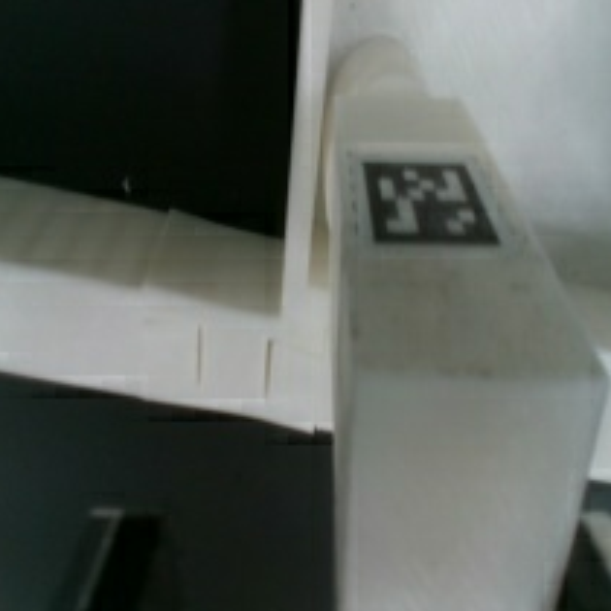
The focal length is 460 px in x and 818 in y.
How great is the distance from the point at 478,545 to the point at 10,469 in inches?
7.04

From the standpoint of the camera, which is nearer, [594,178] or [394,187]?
[394,187]

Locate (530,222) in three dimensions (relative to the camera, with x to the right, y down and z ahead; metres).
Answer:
(0.075, -0.016, 0.152)

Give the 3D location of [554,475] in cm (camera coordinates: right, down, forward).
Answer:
(3.5, 1.4, 6.5)

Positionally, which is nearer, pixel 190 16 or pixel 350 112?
pixel 350 112

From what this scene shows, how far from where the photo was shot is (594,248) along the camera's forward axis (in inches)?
6.09

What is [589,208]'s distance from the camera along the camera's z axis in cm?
15.1

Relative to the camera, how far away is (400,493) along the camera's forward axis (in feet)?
0.22

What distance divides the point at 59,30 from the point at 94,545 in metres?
0.10

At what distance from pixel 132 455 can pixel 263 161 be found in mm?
85

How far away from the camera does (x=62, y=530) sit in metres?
0.19

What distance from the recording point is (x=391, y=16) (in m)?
0.13

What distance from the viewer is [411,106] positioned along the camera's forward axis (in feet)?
0.36

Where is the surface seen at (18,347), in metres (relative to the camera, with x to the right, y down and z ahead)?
(-0.080, 0.007, 0.130)

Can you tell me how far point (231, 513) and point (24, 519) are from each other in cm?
8.2

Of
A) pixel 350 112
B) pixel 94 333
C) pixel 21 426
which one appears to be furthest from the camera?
pixel 21 426

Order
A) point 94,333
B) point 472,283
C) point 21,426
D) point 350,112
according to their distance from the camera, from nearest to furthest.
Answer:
point 472,283, point 350,112, point 94,333, point 21,426

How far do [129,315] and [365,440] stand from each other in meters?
0.09

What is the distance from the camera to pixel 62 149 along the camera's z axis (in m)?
0.15

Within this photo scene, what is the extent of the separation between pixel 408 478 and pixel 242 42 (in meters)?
0.10

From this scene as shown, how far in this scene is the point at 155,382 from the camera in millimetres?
134

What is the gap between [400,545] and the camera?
6.9 centimetres
